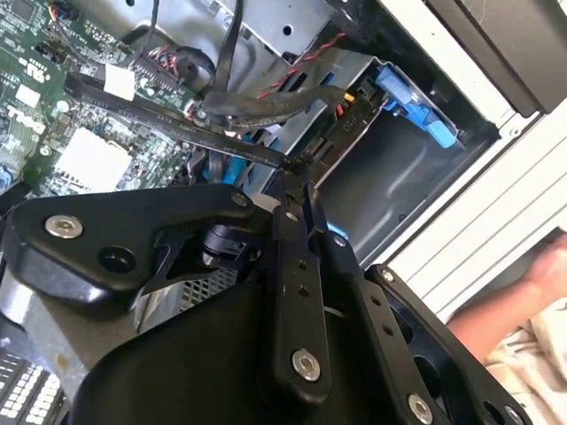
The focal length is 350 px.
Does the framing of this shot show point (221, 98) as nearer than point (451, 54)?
Yes

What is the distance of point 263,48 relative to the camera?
27.3cm

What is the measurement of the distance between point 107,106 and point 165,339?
10.8 centimetres

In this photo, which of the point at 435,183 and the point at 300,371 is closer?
the point at 300,371

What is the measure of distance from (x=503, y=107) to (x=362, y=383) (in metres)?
0.14

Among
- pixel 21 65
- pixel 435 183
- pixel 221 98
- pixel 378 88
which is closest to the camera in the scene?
pixel 221 98

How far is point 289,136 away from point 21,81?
211 mm

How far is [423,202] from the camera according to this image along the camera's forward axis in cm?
17.8

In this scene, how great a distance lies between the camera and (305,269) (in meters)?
0.09

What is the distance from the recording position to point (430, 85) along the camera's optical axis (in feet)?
0.50

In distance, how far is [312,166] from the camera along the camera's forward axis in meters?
0.16

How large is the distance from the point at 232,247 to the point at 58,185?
0.25 metres

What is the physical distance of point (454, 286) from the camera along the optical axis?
0.44m

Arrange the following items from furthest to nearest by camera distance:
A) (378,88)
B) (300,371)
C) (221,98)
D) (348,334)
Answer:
1. (378,88)
2. (221,98)
3. (348,334)
4. (300,371)

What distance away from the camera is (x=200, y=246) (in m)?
0.10

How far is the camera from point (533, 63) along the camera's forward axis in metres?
0.14

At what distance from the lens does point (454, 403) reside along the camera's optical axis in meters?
0.08

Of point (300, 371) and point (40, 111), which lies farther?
point (40, 111)

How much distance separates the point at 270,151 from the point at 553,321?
0.79 metres

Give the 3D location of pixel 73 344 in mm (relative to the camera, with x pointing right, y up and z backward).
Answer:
(-36, -23, -60)

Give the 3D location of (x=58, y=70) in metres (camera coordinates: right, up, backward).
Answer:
(-0.161, 0.102, -0.250)

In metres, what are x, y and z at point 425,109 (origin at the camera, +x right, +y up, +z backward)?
(0.068, 0.049, -0.167)

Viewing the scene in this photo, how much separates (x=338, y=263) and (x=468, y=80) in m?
0.10
